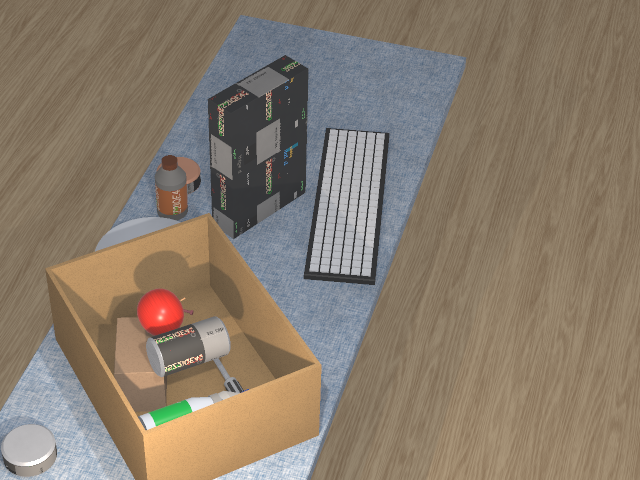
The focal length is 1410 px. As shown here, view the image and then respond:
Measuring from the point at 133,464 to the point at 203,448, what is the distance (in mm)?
120

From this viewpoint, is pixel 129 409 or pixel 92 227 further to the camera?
pixel 92 227

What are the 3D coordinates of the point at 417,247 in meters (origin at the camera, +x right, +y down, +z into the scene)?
(0.249, 0.019, 3.603)

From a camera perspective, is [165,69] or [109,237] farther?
[165,69]

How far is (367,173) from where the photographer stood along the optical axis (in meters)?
2.77

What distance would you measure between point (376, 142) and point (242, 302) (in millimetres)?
578

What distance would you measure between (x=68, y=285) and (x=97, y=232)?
1259 mm

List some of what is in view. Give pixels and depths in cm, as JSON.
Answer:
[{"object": "box", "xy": [137, 368], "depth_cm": 226.5}, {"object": "can", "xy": [29, 450], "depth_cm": 221.8}]

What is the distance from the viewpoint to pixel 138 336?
91.22 inches

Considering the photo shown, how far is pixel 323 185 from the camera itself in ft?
8.97

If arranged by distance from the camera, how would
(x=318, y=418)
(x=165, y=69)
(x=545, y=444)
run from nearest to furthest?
(x=318, y=418) → (x=545, y=444) → (x=165, y=69)

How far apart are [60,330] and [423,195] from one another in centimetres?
157.2

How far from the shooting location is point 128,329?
232.8 centimetres

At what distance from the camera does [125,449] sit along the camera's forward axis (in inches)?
87.25

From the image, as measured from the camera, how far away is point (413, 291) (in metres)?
3.48

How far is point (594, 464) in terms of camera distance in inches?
122.09

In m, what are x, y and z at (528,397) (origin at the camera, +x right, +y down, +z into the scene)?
(0.479, 0.362, 3.240)

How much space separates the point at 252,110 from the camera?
248.1 cm
